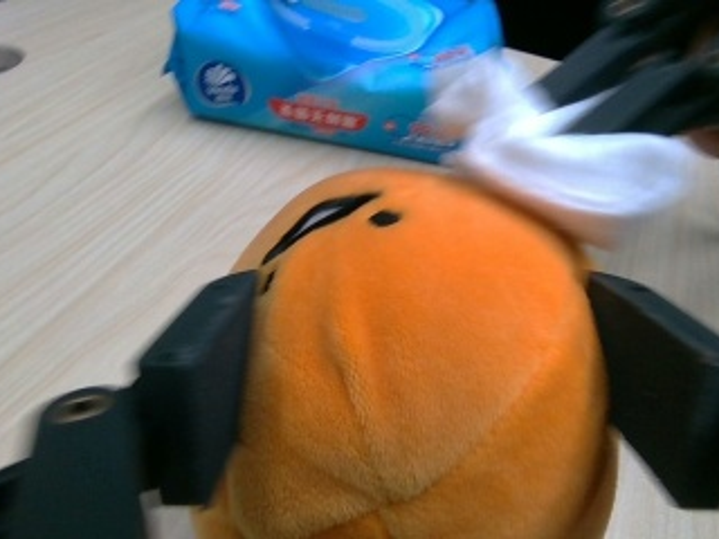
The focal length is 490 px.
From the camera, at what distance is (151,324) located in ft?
0.714

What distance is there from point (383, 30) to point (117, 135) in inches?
7.01

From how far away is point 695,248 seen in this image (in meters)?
0.268

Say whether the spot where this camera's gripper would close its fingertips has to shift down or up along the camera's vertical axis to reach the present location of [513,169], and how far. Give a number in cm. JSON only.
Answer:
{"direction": "up", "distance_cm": 2.6}

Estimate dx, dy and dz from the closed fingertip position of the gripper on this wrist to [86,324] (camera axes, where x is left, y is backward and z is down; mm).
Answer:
(134, -105, 18)

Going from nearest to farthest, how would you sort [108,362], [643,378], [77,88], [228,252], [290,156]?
[643,378] → [108,362] → [228,252] → [290,156] → [77,88]

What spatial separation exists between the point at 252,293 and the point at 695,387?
70mm

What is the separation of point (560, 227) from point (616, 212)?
0.017 m

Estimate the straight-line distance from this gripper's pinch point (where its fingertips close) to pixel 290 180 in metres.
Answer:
0.194

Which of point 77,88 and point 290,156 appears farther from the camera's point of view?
point 77,88

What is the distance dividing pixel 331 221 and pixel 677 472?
0.230 ft

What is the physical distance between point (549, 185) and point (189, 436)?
0.258ft

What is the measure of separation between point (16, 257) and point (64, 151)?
3.42 inches

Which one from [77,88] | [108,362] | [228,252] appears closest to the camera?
[108,362]

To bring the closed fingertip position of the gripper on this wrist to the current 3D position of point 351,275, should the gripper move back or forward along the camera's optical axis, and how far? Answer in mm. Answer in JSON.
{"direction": "back", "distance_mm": 30}

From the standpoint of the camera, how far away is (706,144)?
0.183 m

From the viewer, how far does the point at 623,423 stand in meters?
0.080

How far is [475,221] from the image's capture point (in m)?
0.084

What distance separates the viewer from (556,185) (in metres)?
0.097

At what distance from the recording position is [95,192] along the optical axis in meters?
0.274

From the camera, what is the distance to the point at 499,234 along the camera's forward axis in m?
0.083

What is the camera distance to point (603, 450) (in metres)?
0.080

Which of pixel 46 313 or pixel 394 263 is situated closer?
pixel 394 263

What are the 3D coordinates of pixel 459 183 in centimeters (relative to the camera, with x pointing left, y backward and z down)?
(-1.9, -9.2, -1.6)

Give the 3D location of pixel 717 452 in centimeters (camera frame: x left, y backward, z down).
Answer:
(-5.0, -6.6, 2.6)

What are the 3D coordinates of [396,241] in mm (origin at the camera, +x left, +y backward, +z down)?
(-6, -83, -5)

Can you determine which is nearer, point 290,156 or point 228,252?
point 228,252
